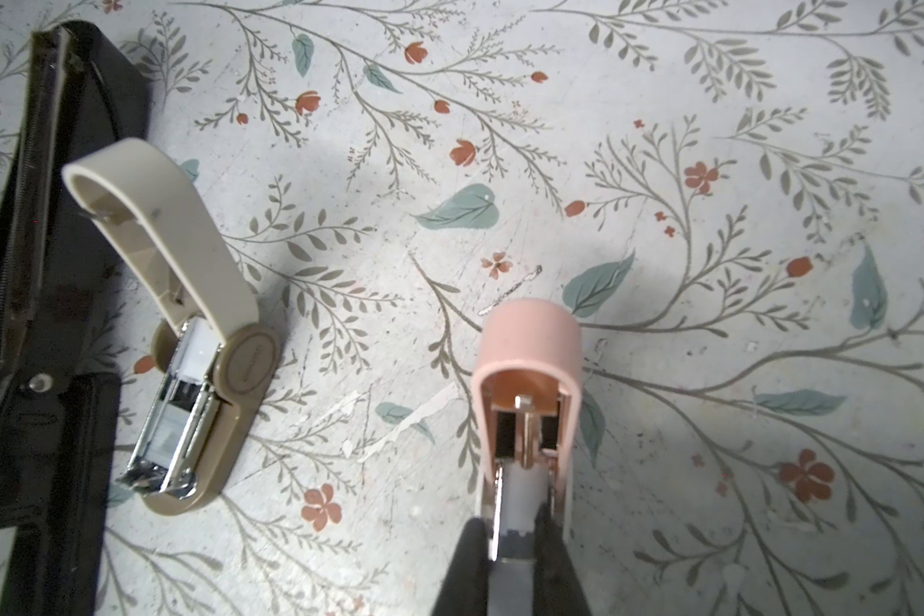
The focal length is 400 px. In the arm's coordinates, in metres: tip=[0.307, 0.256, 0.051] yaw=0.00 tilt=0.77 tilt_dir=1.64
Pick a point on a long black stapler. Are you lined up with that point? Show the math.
Long black stapler: pixel (40, 409)
Going straight down, the gripper lands at: (508, 542)
Error right in the image ≈ -0.157 m
Error up in the image ≈ 0.032 m
Image right, in the arm's axes = (cos(yaw), sin(yaw)) = (cos(0.00), sin(0.00)) = (1.000, 0.000)
Image up, in the arm's axes = (-sin(yaw), cos(yaw)) = (0.000, 1.000)
Move = error right × image right + error up × image up = -0.157 × (1.000, 0.000) + 0.032 × (0.000, 1.000) = (-0.157, 0.032) m
Goal = tip + move = (0.307, 0.256) + (-0.157, 0.032) = (0.150, 0.288) m
Length of the move = √((-0.157)² + 0.032²) = 0.160 m
Lined up (within 0.02 m)? 0.160 ≥ 0.02, so no
